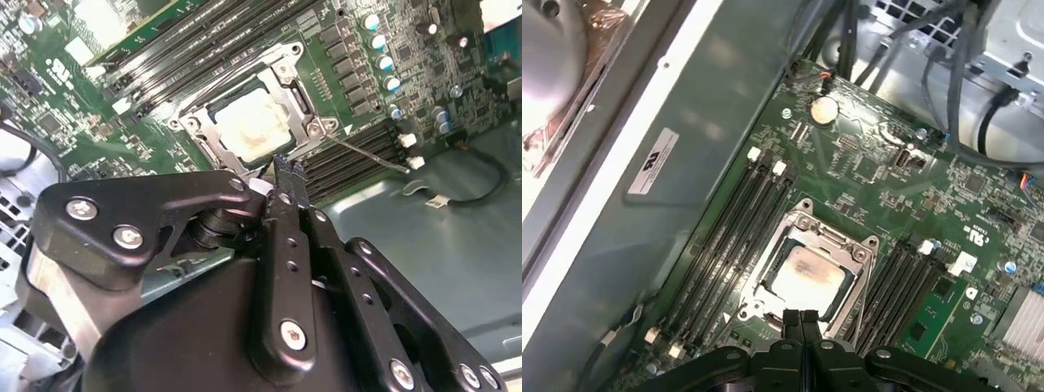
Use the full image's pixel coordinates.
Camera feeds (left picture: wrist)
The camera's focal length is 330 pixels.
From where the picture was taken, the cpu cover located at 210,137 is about 8.8 inches away.
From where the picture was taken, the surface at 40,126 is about 8.8 inches away.
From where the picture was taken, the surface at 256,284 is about 3.1 inches away.
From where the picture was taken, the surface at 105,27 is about 7.5 inches away.
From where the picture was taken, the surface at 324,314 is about 3.2 inches away.
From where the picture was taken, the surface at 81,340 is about 2.5 inches away.
